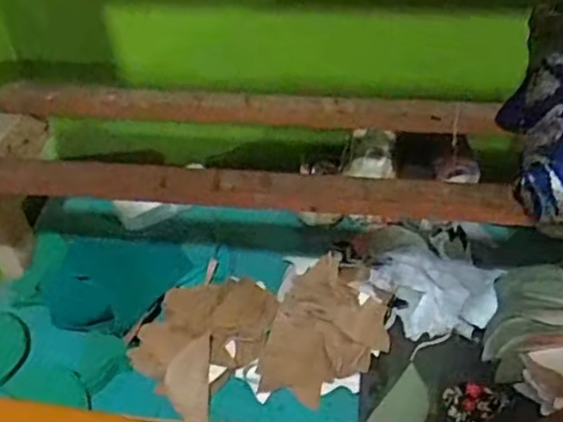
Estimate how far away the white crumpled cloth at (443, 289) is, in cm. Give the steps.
Edge pixels: (369, 272), (503, 272)
Physical size ≈ 17.0 cm
Size in the image = 503 - 369 = 134 px
Focal length ≈ 660 px
Distance from the camera = focal length × physical size / size in the image = 660 × 17.0 / 134 = 83.7 cm
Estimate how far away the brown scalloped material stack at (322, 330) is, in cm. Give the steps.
Edge pixels: (352, 268), (305, 406)
Physical size ≈ 18.2 cm
Size in the image = √((352 - 305)² + (406 - 268)²) = 146 px
Distance from the camera = focal length × physical size / size in the image = 660 × 18.2 / 146 = 82.3 cm
